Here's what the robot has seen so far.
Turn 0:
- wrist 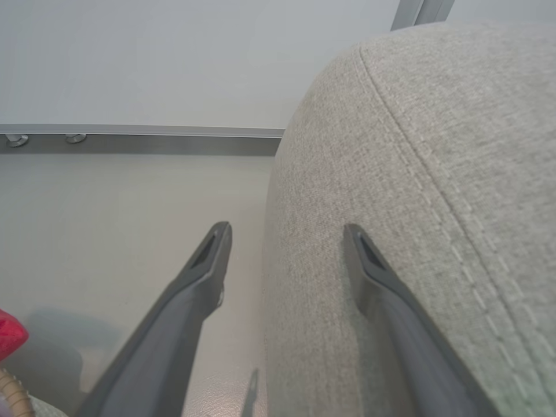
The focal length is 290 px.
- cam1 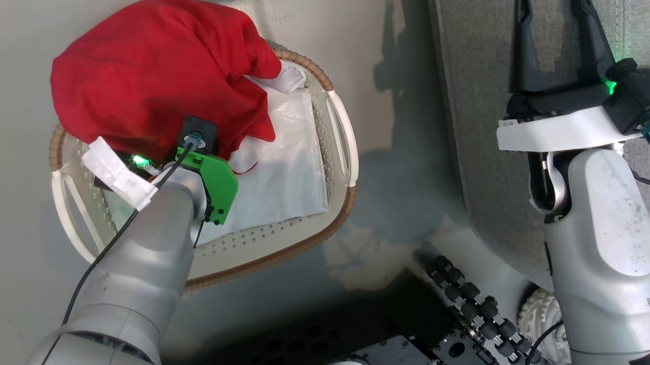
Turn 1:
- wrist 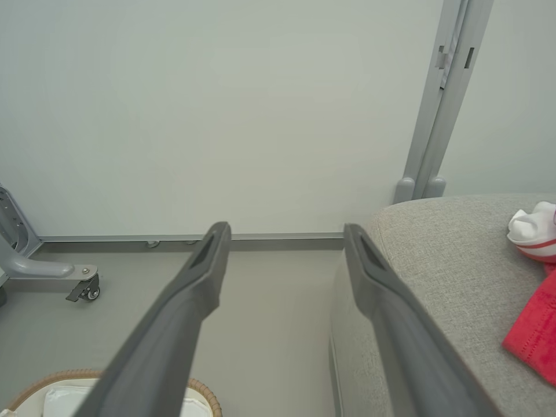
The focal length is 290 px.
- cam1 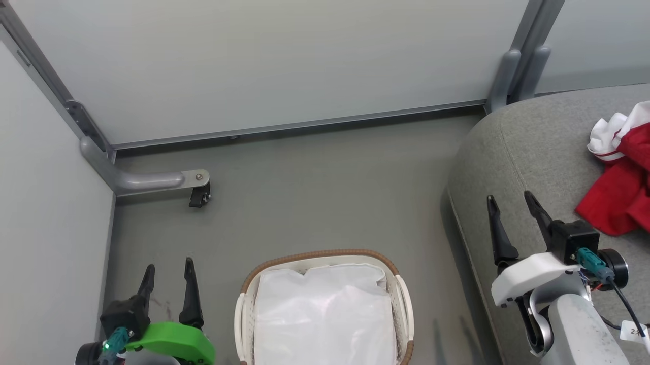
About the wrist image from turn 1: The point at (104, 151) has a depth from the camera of 61.0 cm.
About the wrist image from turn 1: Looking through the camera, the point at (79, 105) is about 55.4 cm away.
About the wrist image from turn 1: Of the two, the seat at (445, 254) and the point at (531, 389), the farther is the seat at (445, 254).
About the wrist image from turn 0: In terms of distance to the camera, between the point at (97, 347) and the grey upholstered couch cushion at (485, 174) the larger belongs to the point at (97, 347).
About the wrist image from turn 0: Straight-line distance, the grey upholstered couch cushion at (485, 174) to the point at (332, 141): 6.8 cm.
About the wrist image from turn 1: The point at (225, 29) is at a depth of 48.2 cm.
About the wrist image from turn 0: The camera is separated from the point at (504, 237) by 7.4 cm.
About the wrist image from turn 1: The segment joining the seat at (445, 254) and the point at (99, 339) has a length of 66.7 cm.
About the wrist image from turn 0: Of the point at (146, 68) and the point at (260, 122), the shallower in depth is the point at (146, 68).
